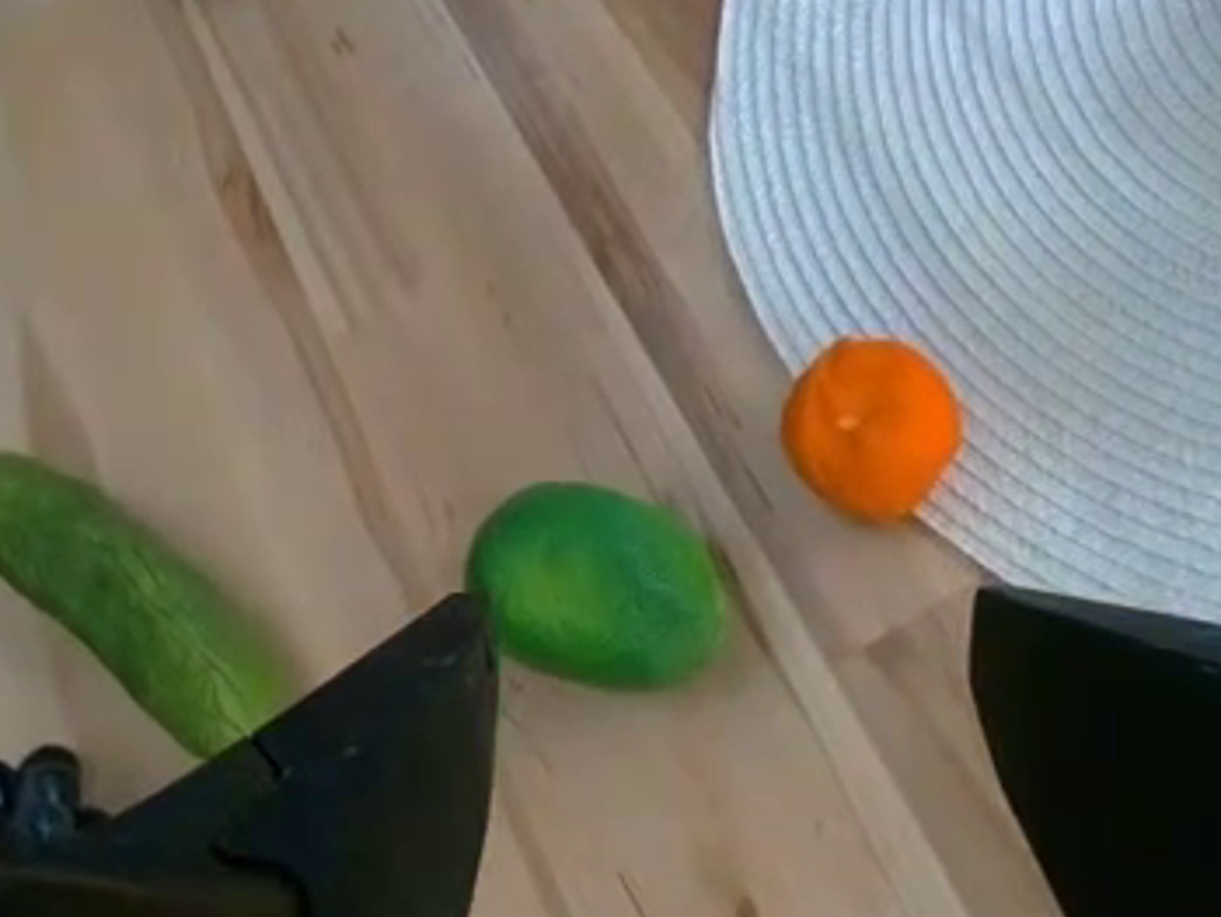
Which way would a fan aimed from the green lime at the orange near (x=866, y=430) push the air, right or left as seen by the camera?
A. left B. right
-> B.
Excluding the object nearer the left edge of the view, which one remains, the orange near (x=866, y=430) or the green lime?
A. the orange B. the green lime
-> A.
